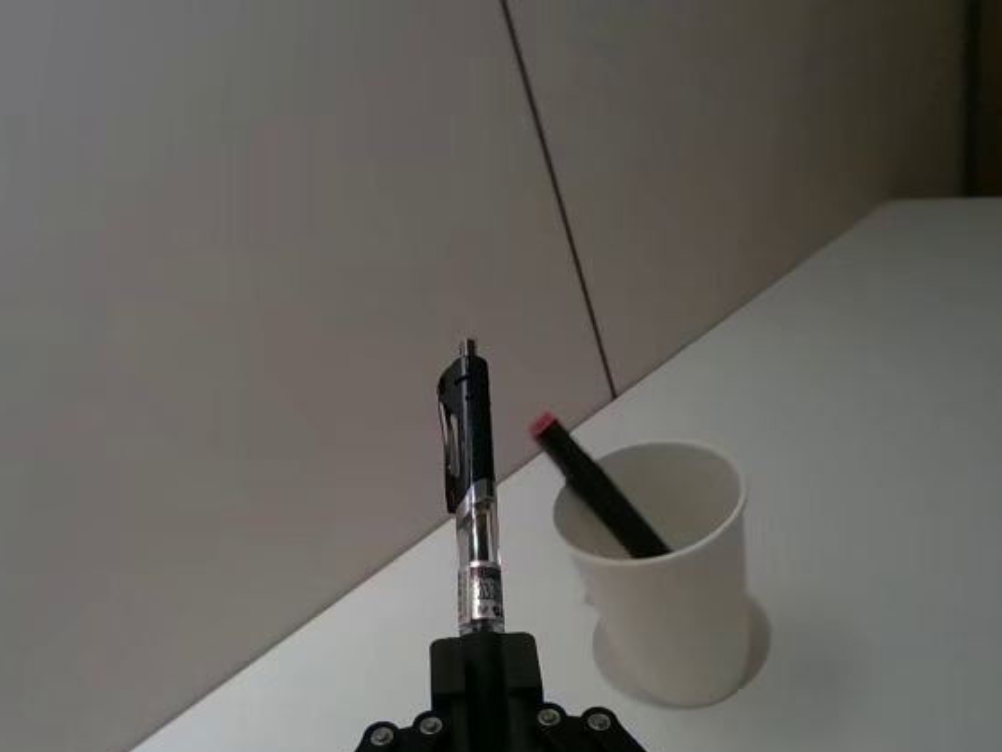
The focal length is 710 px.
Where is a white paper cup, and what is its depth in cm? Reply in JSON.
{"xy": [672, 609], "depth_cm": 30.4}
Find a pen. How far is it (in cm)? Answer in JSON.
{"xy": [464, 384], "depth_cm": 21.0}
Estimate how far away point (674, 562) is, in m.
0.284
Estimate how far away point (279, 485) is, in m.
0.472
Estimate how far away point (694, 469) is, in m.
0.342
